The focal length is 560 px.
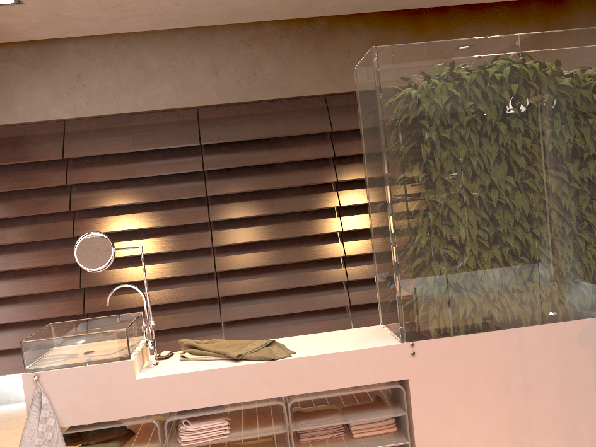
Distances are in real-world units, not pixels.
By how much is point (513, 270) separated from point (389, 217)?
0.57m

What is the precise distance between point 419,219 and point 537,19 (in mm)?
2974

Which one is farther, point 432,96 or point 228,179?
point 228,179

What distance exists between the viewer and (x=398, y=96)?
2243 millimetres

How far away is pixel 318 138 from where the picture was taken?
4.26m

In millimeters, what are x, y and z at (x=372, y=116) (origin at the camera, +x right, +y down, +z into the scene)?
(309, -443, 2334)

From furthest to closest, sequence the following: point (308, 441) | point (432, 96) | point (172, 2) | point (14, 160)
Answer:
point (14, 160) → point (172, 2) → point (308, 441) → point (432, 96)

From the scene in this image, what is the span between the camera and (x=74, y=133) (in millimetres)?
4101

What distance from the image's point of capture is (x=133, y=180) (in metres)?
4.15

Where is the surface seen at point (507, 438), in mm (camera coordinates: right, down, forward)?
(879, 903, 2345)

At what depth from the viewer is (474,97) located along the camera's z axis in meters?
2.27

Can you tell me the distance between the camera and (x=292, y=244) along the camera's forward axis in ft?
14.0

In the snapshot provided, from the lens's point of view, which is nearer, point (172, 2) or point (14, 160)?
point (172, 2)

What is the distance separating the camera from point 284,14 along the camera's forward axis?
3.84 meters

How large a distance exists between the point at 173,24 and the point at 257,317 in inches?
85.2

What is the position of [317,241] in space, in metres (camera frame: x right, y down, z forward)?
(0.15, 0.14, 4.28)

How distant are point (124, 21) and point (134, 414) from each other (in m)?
2.56

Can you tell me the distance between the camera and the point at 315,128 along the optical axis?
4.19 metres

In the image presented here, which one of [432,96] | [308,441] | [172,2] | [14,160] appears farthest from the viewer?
[14,160]

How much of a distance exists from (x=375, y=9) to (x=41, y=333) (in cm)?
302

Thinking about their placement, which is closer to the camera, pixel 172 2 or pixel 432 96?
pixel 432 96

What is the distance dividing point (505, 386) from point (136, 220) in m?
2.80

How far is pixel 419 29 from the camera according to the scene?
14.1ft
